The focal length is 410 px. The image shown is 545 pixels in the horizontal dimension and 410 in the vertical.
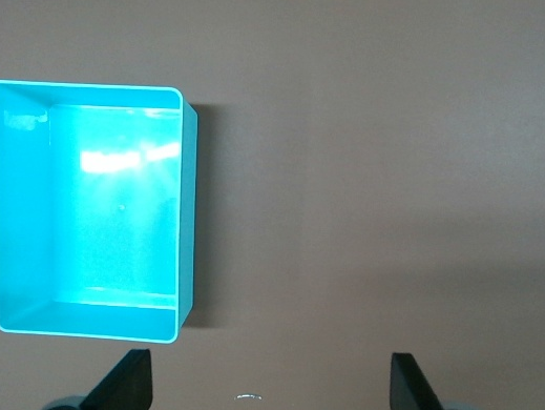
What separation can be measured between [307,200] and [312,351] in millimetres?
232

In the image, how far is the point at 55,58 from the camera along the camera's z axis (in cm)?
61.5

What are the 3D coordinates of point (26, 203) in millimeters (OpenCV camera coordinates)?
(-342, -2, 586)

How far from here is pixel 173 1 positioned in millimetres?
595

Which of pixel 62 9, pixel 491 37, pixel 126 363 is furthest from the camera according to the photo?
pixel 62 9

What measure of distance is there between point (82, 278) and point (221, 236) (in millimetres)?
226

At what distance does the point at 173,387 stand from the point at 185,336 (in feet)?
0.280

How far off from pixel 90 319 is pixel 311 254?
1.073 ft

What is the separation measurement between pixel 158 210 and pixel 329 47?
343 millimetres

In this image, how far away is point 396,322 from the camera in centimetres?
59.7

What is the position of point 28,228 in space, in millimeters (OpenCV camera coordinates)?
(-342, 34, 591)

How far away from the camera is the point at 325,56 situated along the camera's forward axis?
1.907 feet

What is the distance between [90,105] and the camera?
0.613 metres

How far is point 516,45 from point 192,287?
0.582 metres

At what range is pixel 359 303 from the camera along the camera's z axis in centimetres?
60.0

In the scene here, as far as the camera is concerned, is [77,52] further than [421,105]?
Yes

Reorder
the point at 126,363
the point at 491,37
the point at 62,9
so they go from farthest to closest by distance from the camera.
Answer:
the point at 62,9 > the point at 491,37 > the point at 126,363

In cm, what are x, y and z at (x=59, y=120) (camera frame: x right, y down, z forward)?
(-31.3, -12.4, 62.2)

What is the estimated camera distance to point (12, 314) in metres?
0.559

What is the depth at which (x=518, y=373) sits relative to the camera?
0.586 m

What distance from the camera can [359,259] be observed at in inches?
23.46

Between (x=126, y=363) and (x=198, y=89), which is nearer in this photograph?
(x=126, y=363)
